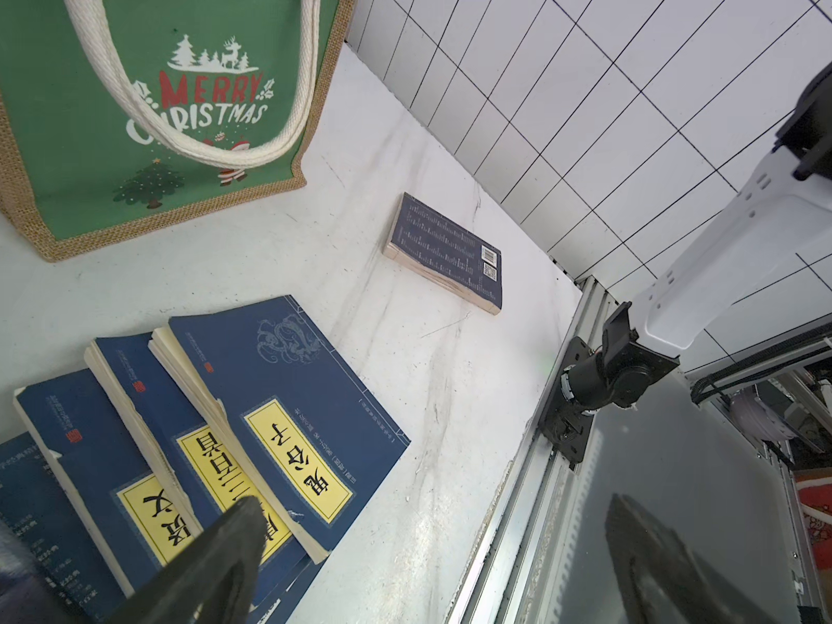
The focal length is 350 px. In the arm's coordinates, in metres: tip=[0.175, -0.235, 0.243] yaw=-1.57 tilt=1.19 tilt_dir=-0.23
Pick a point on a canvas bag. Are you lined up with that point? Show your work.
Canvas bag: pixel (24, 70)
Where the gripper would land if lowered vertically: (286, 564)
Gap right in the picture: about -0.200 m
Gap up in the picture: about 0.189 m
Picture right, in the arm's axes = (cos(yaw), sin(yaw)) = (cos(-1.57), sin(-1.57)) = (0.001, -1.000)
Picture up, in the arm's axes = (-sin(yaw), cos(yaw)) = (1.000, 0.001)
Move = gap right * picture right + gap up * picture up = -0.200 * (0.001, -1.000) + 0.189 * (1.000, 0.001) = (0.189, 0.200) m
Target = tip + move = (0.175, -0.235) + (0.189, 0.200) = (0.364, -0.035) m
Length of the move = sqrt(0.189^2 + 0.200^2) = 0.275 m
Lined up (within 0.02 m)? 0.275 >= 0.02, so no
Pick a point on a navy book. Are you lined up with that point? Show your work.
Navy book: pixel (437, 248)
Where the gripper would land if lowered vertically: (286, 564)
Gap right in the picture: about 0.127 m
Gap up in the picture: about 0.353 m
Picture right, in the arm's axes = (cos(yaw), sin(yaw)) = (cos(-1.57), sin(-1.57)) = (0.001, -1.000)
Picture up, in the arm's axes = (-sin(yaw), cos(yaw)) = (1.000, 0.001)
Move = gap right * picture right + gap up * picture up = 0.127 * (0.001, -1.000) + 0.353 * (1.000, 0.001) = (0.353, -0.127) m
Target = tip + move = (0.175, -0.235) + (0.353, -0.127) = (0.528, -0.362) m
Length of the move = sqrt(0.353^2 + (-0.127)^2) = 0.375 m
Lined up (within 0.02 m)? 0.375 >= 0.02, so no
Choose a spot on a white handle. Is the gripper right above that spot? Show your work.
White handle: pixel (111, 68)
Where the gripper would land if lowered vertically: (286, 564)
Gap right in the picture: about -0.157 m
Gap up in the picture: about 0.181 m
Picture right, in the arm's axes = (cos(yaw), sin(yaw)) = (cos(-1.57), sin(-1.57)) = (0.001, -1.000)
Picture up, in the arm's axes = (-sin(yaw), cos(yaw)) = (1.000, 0.001)
Move = gap right * picture right + gap up * picture up = -0.157 * (0.001, -1.000) + 0.181 * (1.000, 0.001) = (0.181, 0.157) m
Target = tip + move = (0.175, -0.235) + (0.181, 0.157) = (0.356, -0.078) m
Length of the move = sqrt(0.181^2 + 0.157^2) = 0.240 m
Lined up (within 0.02 m)? 0.240 >= 0.02, so no
